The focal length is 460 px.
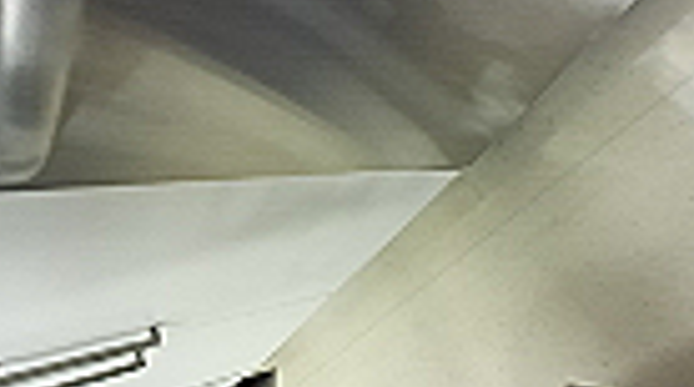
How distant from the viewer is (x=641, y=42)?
2.252 ft

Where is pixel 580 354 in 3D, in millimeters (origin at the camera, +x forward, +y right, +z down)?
(772, 401, 276)

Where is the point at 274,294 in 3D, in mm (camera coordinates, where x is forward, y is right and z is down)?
(882, -141, 196)

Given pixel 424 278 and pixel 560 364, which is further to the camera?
pixel 424 278

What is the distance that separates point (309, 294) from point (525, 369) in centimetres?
44.9

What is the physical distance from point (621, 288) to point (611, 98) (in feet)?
1.01

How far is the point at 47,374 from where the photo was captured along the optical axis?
0.67 meters

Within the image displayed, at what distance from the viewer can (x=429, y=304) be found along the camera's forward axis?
1.01 meters

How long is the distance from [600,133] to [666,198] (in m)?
0.14

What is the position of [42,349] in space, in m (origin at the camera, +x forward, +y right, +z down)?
(0.623, -0.416, 0.214)

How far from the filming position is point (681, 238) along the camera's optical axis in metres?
0.67

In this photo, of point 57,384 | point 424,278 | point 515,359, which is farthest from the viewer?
point 424,278

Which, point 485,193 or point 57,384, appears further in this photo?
point 485,193

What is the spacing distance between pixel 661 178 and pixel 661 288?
0.17 meters

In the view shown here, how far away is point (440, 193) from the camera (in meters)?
0.97

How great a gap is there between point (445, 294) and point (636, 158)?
45.2cm

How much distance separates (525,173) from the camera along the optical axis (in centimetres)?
82.7

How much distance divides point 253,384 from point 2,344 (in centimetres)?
63.0

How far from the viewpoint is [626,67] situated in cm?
70.2

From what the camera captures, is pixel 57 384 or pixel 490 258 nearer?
pixel 57 384

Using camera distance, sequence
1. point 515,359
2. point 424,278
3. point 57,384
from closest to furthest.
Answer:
point 57,384 < point 515,359 < point 424,278

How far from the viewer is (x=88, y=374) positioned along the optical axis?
0.75 metres

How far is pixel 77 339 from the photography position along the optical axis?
2.123ft
